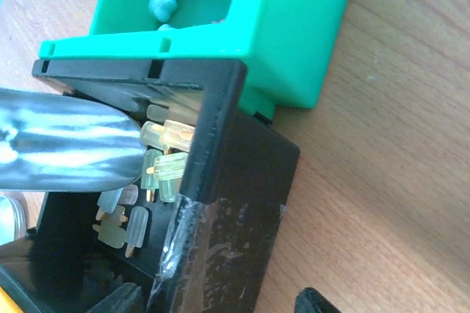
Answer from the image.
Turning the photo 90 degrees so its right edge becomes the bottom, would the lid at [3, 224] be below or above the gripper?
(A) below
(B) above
B
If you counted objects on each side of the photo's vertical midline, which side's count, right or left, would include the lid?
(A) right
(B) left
B
